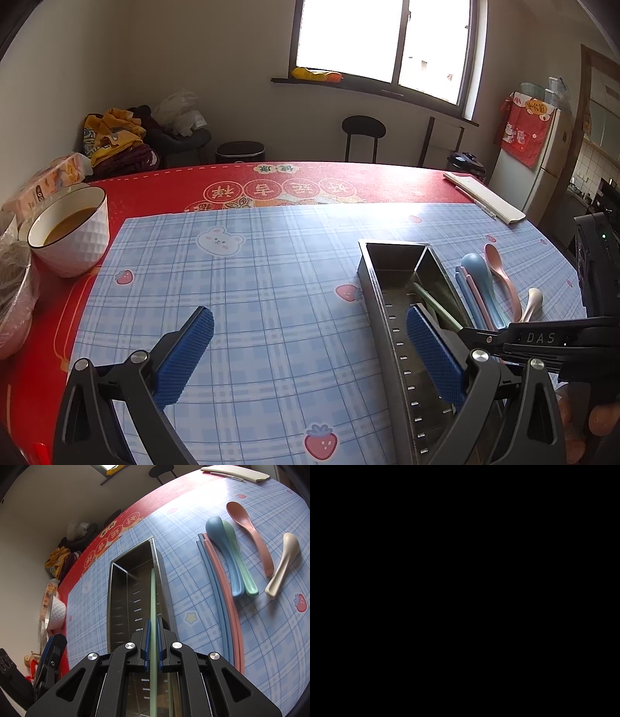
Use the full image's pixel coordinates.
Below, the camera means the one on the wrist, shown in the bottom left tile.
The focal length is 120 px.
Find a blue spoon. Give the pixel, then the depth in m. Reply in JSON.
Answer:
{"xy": [223, 542], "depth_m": 0.134}

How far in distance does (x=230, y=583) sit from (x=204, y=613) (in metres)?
0.051

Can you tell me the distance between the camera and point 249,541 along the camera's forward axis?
0.122 m

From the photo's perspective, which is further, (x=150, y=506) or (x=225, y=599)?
(x=150, y=506)

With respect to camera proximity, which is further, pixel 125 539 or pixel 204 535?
pixel 125 539

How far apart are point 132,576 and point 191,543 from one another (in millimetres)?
122

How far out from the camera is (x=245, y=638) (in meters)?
0.097

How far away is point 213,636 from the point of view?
0.120 m

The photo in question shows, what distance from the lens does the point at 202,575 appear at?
15.2cm

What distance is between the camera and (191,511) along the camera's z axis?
20.6 cm

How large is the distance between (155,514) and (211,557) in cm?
22.2

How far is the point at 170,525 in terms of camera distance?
0.220 meters

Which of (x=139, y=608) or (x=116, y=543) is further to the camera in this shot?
(x=116, y=543)

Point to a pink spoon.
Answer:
[250,527]

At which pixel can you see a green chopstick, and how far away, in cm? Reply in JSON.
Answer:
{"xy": [153, 600], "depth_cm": 13.7}

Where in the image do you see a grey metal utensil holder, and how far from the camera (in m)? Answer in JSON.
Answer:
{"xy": [120, 589], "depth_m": 0.206}

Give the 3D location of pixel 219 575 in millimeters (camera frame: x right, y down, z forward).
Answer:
(81, -23, 129)

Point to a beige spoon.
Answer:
(283,562)

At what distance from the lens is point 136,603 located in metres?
0.197

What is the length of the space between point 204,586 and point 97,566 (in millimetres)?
316

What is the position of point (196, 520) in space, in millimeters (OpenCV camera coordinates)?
(85, -142, 190)

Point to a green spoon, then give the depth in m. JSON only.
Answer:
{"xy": [240, 565], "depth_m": 0.119}

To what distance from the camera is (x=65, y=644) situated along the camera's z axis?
0.106 meters
